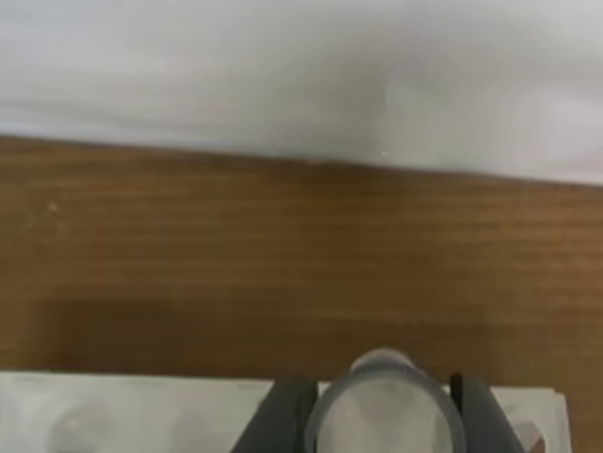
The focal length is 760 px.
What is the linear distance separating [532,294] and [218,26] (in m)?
0.18

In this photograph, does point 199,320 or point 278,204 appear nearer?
point 199,320

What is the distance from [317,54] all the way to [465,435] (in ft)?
0.81

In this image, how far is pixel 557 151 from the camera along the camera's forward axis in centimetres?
34.4

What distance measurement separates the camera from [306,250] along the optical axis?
13.52 inches

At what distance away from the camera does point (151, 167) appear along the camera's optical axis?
1.212 ft

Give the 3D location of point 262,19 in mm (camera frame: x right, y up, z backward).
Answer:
(-15, 82, -299)

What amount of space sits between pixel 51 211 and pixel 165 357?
0.301ft

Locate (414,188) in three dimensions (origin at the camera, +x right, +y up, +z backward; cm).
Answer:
(5.5, 1.8, -36.0)

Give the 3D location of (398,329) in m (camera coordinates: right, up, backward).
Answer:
(0.042, -0.044, -0.322)

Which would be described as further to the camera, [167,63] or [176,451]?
[167,63]

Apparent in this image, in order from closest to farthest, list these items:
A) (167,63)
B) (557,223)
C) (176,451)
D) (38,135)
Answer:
(176,451) → (167,63) → (557,223) → (38,135)

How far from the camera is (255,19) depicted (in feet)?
0.98

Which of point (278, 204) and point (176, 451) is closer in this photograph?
point (176, 451)

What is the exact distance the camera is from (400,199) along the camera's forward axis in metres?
0.36

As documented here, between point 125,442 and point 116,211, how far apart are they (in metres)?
0.16

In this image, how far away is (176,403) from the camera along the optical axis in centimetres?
21.7

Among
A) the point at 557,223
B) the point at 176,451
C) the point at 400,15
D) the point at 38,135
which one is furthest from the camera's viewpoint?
the point at 38,135

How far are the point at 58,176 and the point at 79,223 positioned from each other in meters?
0.03

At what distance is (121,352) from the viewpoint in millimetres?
321

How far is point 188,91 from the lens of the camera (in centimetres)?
33.9

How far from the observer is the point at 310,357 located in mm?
317

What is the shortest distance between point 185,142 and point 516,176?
161 millimetres
